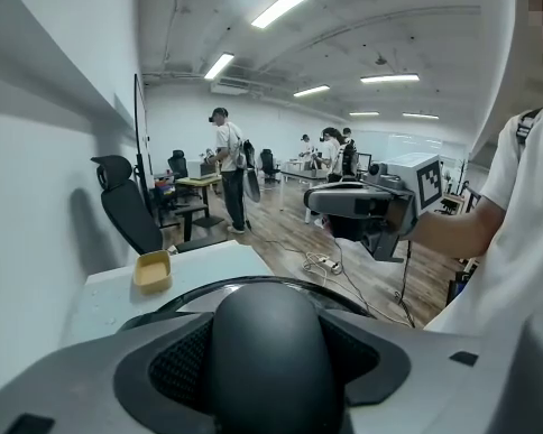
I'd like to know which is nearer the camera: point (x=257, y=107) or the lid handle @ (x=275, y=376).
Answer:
lid handle @ (x=275, y=376)
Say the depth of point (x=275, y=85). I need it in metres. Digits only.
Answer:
4.395
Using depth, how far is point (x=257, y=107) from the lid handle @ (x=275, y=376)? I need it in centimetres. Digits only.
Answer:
607.4
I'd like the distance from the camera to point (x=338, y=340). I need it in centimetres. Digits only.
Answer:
7.9
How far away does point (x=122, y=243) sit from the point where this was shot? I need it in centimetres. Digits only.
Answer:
107.2
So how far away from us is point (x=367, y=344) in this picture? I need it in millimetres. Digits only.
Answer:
60
